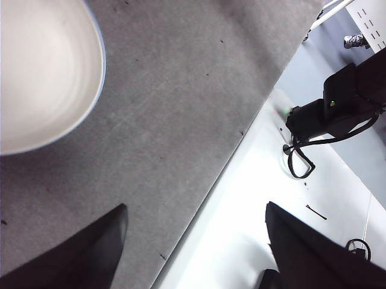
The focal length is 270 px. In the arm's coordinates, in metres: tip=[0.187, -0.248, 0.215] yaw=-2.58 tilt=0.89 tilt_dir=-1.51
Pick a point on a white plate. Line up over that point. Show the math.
White plate: at (42, 72)
Going straight down, the gripper lands at: (101, 238)
Offset right in the picture ≈ -0.083 m
Offset up in the picture ≈ 0.154 m
Picture right, in the arm's axes = (cos(yaw), sin(yaw)) = (cos(-2.58), sin(-2.58)) = (-0.846, -0.533)
Picture up, in the arm's axes = (-sin(yaw), cos(yaw)) = (0.533, -0.846)
Move = offset right × picture right + offset up × picture up = -0.083 × (-0.846, -0.533) + 0.154 × (0.533, -0.846) = (0.152, -0.086) m
Target = tip + move = (0.187, -0.248) + (0.152, -0.086) = (0.339, -0.334) m
Distance to move = √(0.152² + (-0.086)²) = 0.175 m
Lined up already (within 0.02 m)? 0.175 ≥ 0.02, so no
